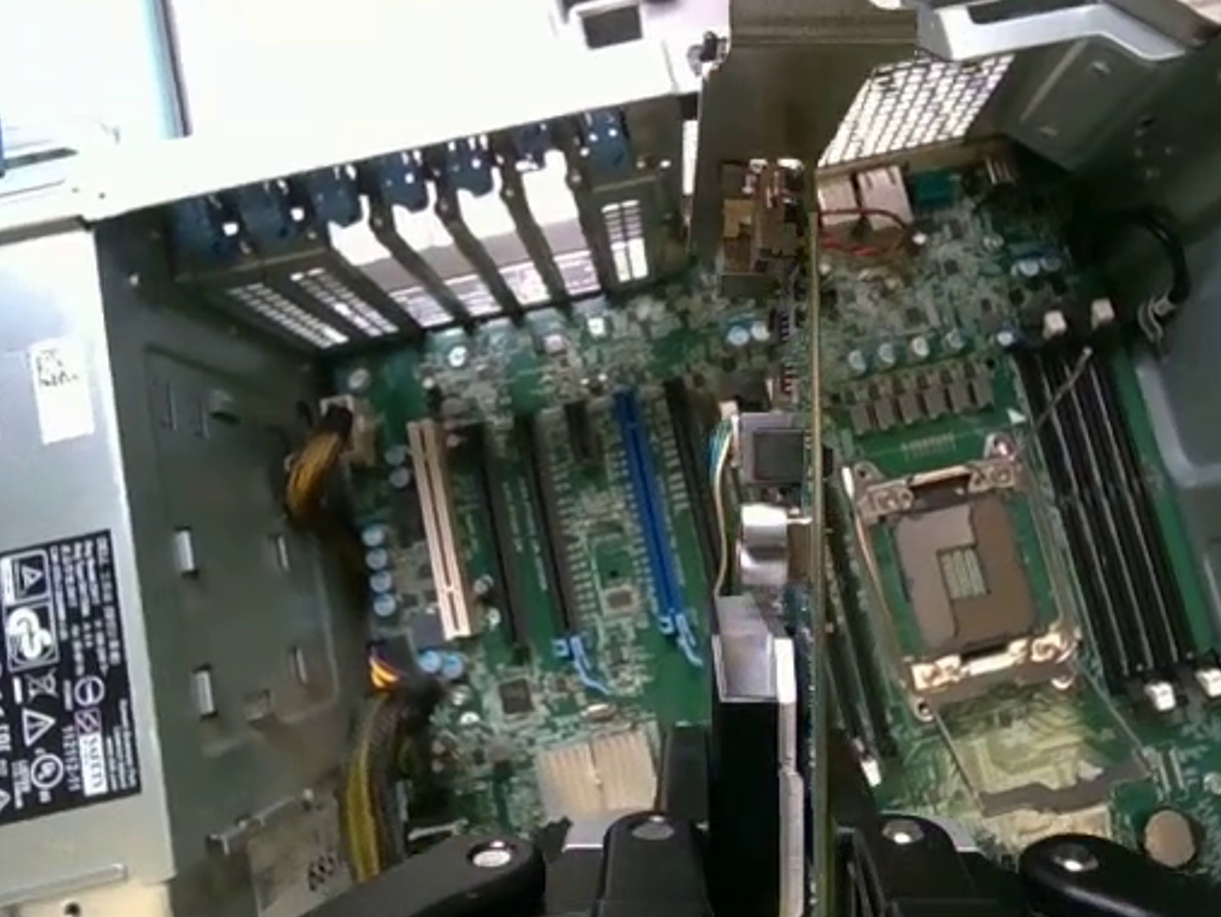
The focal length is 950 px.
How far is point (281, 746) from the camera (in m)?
0.290
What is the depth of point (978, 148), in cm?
38.0
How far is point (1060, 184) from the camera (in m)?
0.403
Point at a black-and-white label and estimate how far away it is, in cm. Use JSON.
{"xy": [25, 710], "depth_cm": 22.6}
